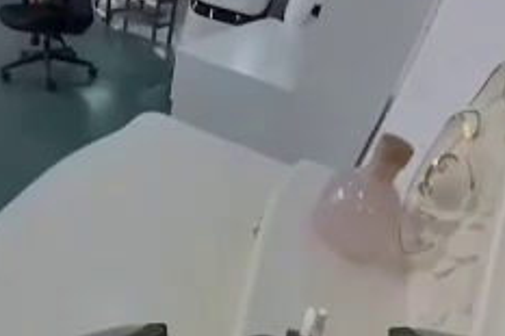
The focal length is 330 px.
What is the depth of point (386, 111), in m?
0.82
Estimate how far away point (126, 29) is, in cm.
353.5
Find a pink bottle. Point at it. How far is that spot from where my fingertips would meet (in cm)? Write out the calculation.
Where the fingertips would meet: pixel (252, 326), depth ≈ 10.7 cm
Pink bottle: pixel (358, 207), depth ≈ 28.1 cm
Ahead = object depth − fingertip depth = 28.1 − 10.7 = 17.4 cm
Right of the fingertips ≈ 8.2 cm
Down from the fingertips ≈ -2.2 cm
Total distance = √(ahead² + right² + down²) = √(17.4² + 8.2² + (-2.2)²) = 19.4 cm
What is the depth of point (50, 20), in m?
1.83
